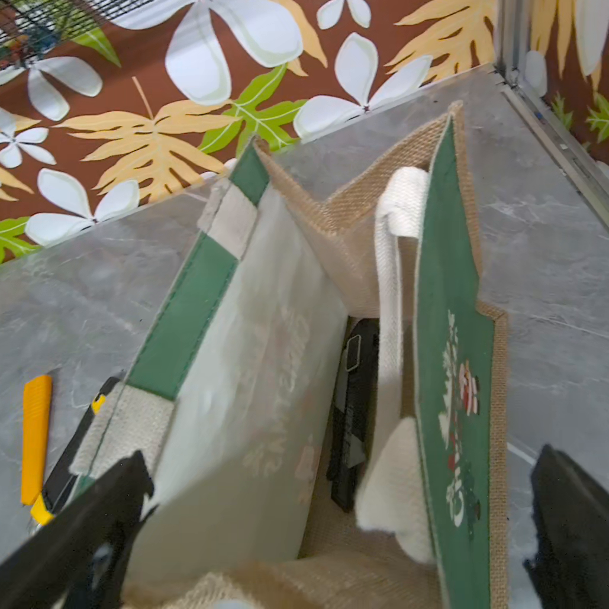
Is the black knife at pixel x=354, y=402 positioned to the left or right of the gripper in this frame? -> right
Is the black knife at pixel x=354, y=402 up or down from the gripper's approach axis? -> down
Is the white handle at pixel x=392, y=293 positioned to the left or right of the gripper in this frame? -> right
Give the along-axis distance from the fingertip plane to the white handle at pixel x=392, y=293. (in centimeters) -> 8.4 centimeters
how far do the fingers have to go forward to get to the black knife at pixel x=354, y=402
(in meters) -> 0.209 meters
